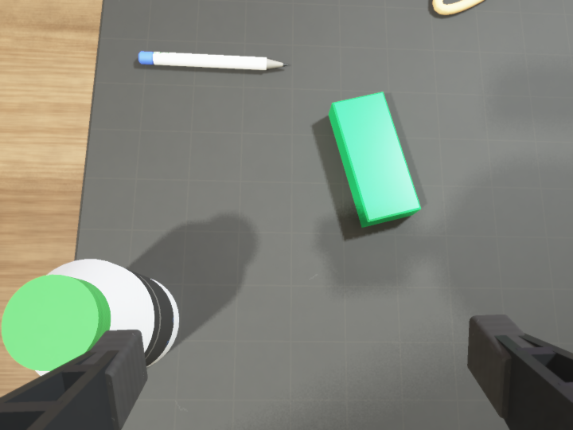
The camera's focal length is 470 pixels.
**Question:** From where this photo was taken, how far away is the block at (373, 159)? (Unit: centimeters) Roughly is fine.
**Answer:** Approx. 25 cm

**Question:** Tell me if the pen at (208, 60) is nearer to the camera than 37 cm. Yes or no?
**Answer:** Yes

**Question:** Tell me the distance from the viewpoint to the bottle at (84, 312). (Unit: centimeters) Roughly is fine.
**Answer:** Approx. 15 cm

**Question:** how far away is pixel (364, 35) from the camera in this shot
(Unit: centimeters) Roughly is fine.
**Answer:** Approx. 29 cm

